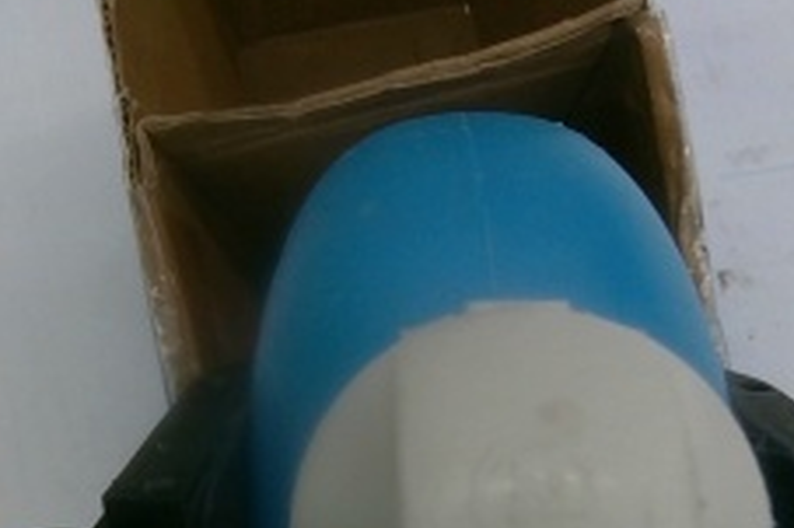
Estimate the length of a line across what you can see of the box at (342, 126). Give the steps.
Real size ≈ 10.0 cm
Endpoints: (130, 166), (670, 65)
Size in the image = √((670 − 130)² + (166 − 65)²) = 549 px
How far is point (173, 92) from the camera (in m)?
0.172
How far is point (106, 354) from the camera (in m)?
0.305
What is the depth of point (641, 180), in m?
0.149
